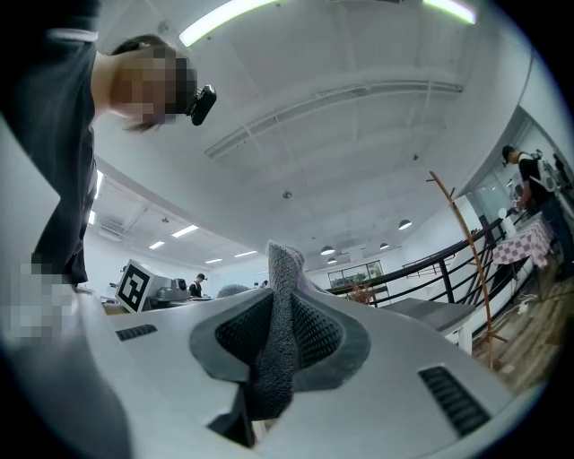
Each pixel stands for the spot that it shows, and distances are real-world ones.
The distance from the spot at pixel 384,127 to the spot at pixel 196,239 is 23.0 feet.
Measured from the camera, the spot at pixel 373,259 is 21.3 feet away.
Of the two, the spot at pixel 275,202 and the spot at pixel 341,280, the one nearest the camera is the spot at pixel 275,202.
Out of the spot at pixel 196,239 and the spot at pixel 211,222, the one further from the camera is the spot at pixel 196,239.
Of the spot at pixel 384,127 and the spot at pixel 352,257, the one sitting further away is the spot at pixel 352,257.
